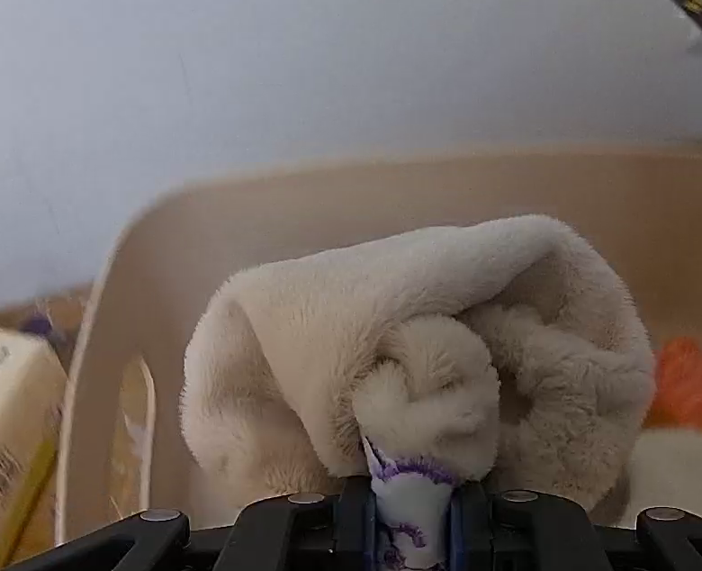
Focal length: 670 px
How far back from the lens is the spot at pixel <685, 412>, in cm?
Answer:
26.4
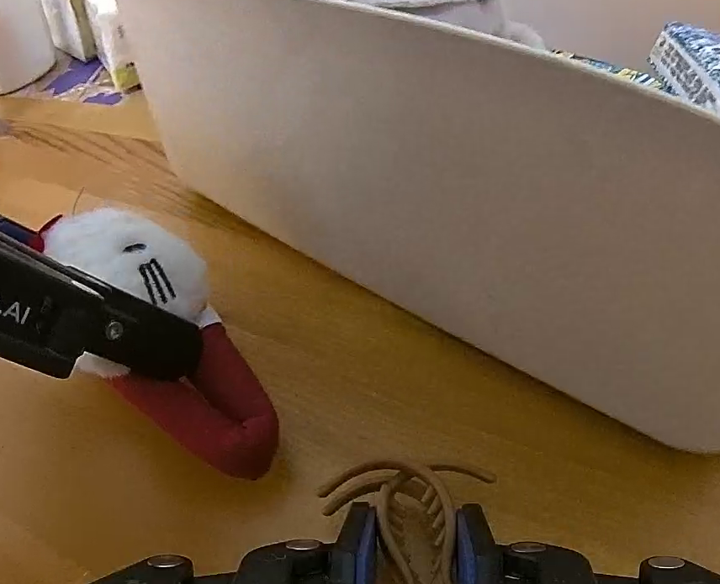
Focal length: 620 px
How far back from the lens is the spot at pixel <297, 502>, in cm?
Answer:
17.8
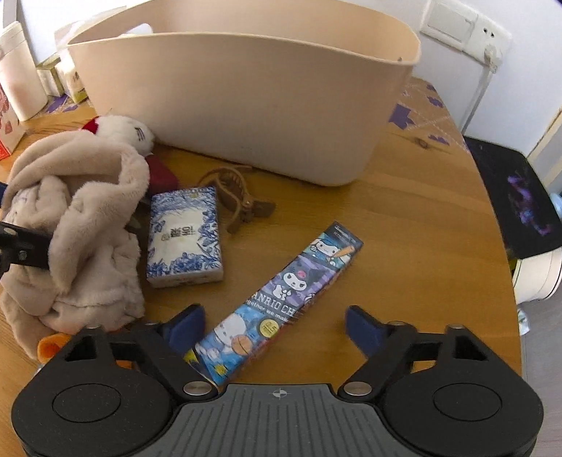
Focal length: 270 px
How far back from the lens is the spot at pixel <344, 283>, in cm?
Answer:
17.5
